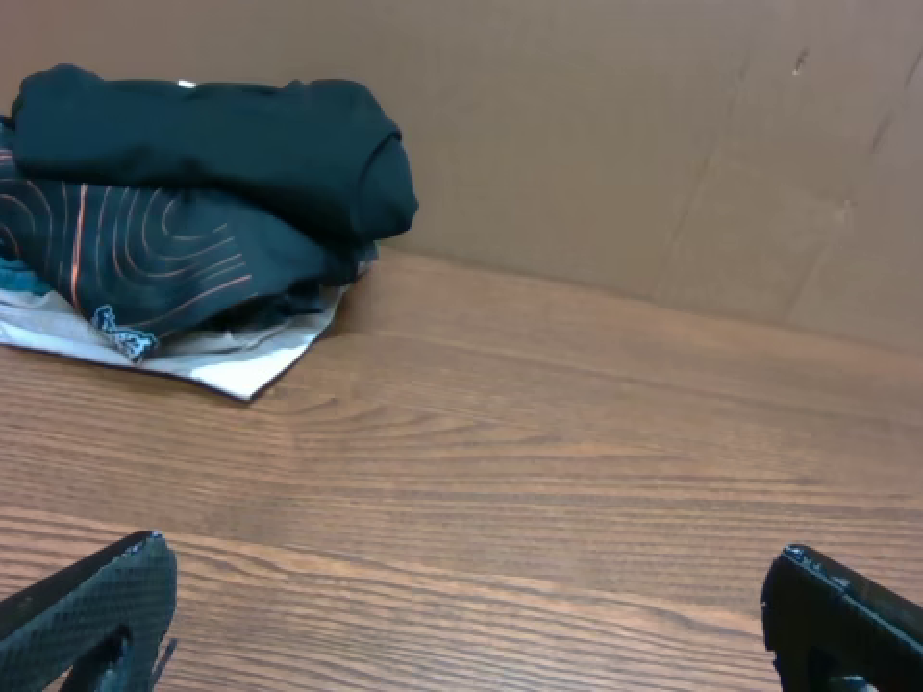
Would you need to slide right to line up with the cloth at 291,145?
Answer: Nope.
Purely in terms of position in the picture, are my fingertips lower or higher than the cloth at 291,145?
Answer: Lower.
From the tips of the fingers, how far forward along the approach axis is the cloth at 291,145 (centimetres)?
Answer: 33.0
